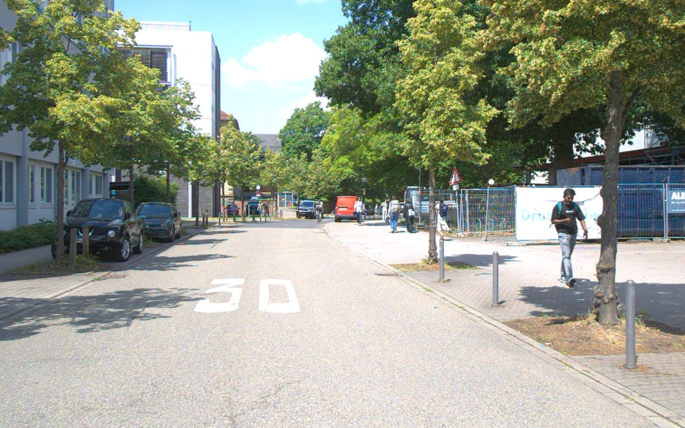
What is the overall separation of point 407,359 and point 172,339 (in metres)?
2.64

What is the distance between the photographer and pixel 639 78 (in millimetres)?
6528

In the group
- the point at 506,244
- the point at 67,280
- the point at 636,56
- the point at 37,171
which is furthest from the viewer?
the point at 37,171

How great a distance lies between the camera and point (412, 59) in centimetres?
1516

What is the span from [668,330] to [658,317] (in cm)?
103

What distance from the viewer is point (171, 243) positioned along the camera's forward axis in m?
24.7

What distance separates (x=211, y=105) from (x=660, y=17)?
6073 centimetres

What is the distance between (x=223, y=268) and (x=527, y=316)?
814 cm

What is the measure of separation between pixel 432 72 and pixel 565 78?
909 centimetres

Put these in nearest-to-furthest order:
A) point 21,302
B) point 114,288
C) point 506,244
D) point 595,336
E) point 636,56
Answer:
1. point 636,56
2. point 595,336
3. point 21,302
4. point 114,288
5. point 506,244

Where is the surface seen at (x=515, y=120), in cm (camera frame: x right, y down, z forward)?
(222, -115, 840)

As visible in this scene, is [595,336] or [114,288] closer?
[595,336]

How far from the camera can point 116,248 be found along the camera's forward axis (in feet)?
54.7

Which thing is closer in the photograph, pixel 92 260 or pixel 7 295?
pixel 7 295

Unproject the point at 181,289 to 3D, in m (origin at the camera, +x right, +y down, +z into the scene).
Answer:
(-2.85, 1.27, 11.64)

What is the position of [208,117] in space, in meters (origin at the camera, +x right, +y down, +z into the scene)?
(-13.07, -9.04, 63.95)

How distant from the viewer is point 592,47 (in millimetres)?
7269

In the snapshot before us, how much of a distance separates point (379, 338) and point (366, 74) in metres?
27.7

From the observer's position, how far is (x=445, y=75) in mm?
14546

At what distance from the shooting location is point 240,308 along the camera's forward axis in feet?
30.9

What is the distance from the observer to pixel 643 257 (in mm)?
16949

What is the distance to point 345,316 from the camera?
29.1 ft

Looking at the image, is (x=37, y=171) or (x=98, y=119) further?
(x=37, y=171)
